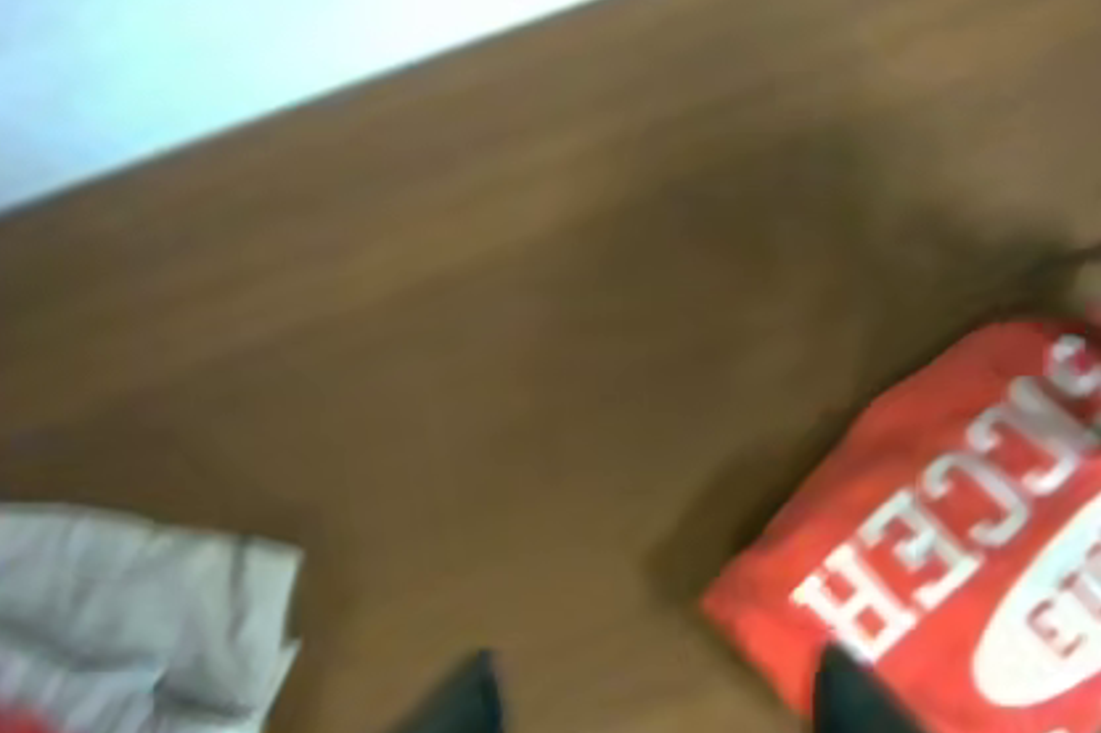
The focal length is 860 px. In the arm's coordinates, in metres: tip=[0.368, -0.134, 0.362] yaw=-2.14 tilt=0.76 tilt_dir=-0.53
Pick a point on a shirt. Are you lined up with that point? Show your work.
Shirt: at (1007, 583)
Spot straight below the gripper: (689, 665)
Offset right in the image ≈ 0.151 m
Offset up in the image ≈ 0.038 m
Image right, in the arm's axes = (cos(yaw), sin(yaw)) = (cos(-2.14), sin(-2.14)) = (-0.539, -0.842)
Image up, in the arm's axes = (-sin(yaw), cos(yaw)) = (0.842, -0.539)
Move = offset right × image right + offset up × image up = 0.151 × (-0.539, -0.842) + 0.038 × (0.842, -0.539) = (-0.049, -0.148) m
New position = tip + move = (0.368, -0.134) + (-0.049, -0.148) = (0.319, -0.282) m
Distance to move = √((-0.049)² + (-0.148)²) = 0.156 m
Lined up (within 0.02 m)? 0.156 ≥ 0.02, so no
